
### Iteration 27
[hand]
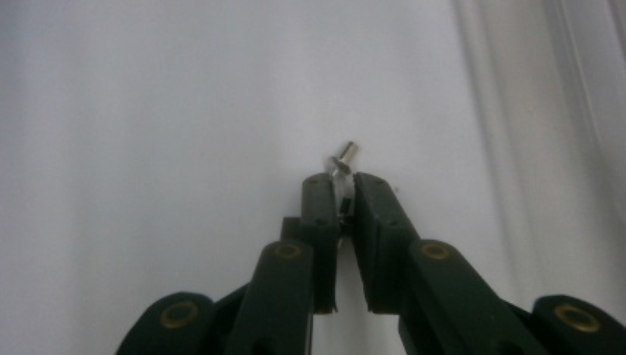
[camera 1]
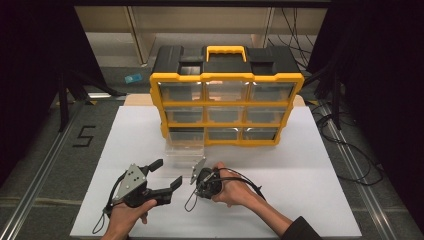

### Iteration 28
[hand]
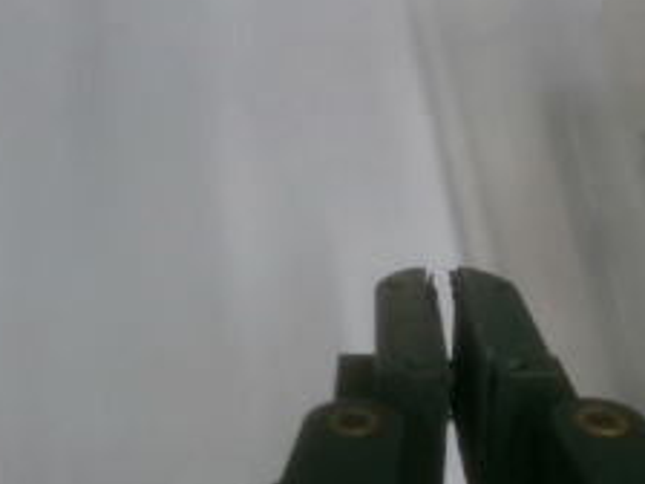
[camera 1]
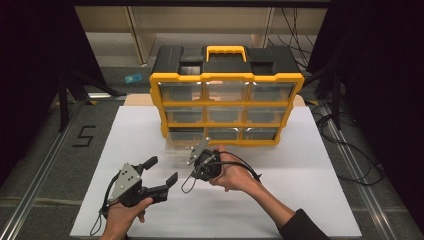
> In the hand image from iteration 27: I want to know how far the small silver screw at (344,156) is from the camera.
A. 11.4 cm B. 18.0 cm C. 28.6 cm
A. 11.4 cm
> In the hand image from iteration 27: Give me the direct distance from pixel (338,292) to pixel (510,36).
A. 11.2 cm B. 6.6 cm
A. 11.2 cm
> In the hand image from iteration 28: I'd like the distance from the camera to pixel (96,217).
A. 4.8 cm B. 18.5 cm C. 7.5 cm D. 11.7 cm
B. 18.5 cm
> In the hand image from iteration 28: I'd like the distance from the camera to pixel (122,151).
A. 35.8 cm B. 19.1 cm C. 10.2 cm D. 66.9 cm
B. 19.1 cm
